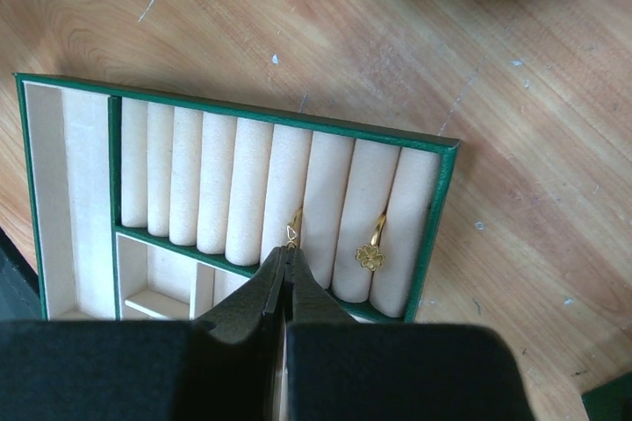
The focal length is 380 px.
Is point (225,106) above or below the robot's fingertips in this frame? In the frame, point (225,106) is above the robot's fingertips.
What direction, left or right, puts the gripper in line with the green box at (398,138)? Right.
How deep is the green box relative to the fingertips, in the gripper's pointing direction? 1.5 cm ahead.
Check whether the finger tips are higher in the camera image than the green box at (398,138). No.
